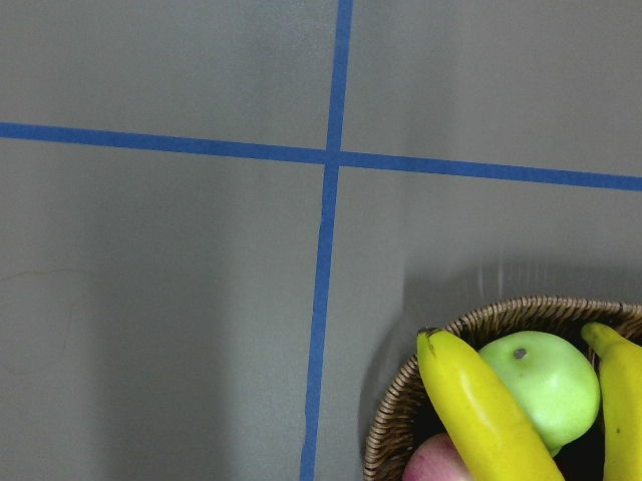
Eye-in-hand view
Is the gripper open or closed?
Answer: The gripper isn't visible in the photo, so it's not possible to tell.
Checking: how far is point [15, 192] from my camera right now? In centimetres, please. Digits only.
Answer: 30.7
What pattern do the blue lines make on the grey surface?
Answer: A cross
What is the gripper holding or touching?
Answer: Nothing that can be seen
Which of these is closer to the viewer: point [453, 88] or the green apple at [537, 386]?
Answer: green apple at [537, 386]
